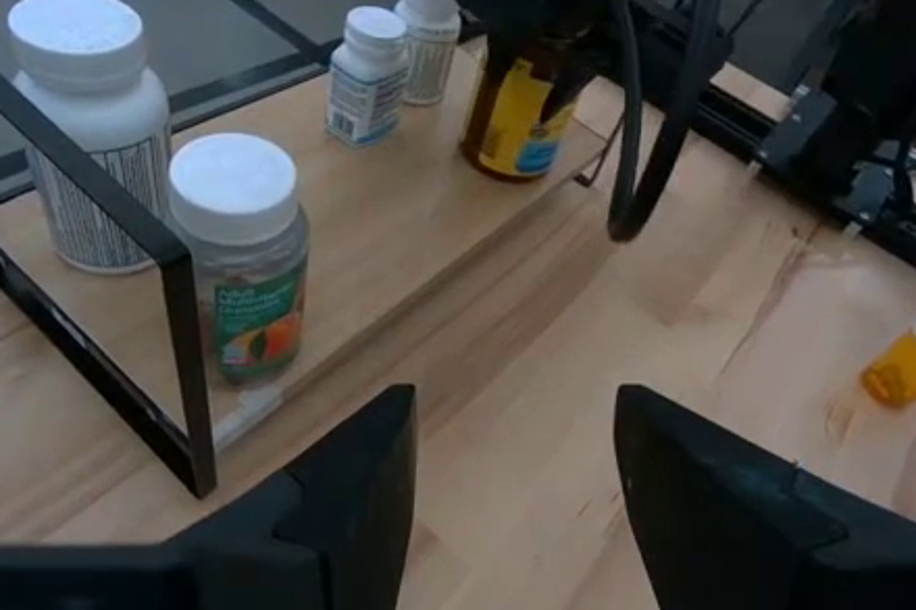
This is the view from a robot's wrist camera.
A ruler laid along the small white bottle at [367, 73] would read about 3.6 inches.
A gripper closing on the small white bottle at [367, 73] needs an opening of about 1.9 inches.
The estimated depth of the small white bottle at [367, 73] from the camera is 17.3 inches.
